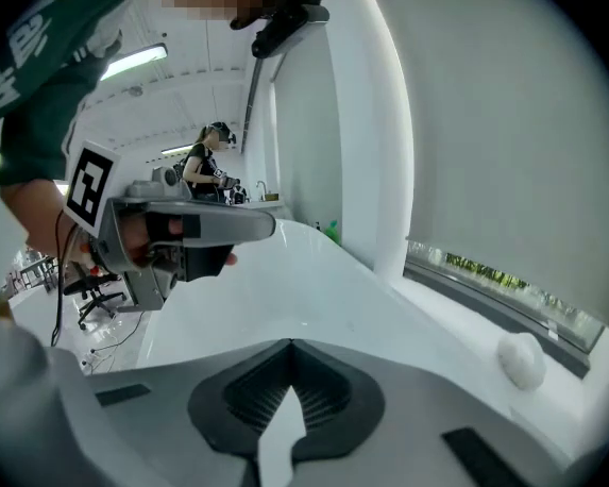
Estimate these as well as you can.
The distance between the camera and the point at 401,343 comes out to twelve inches.
The camera is separated from the point at 342,113 by twenty-two inches.
Between the point at 277,162 and the point at 435,262, the greater distance from the camera belongs to the point at 277,162.
Seen from the camera, the point at 413,132 lies at a depth of nineteen inches.
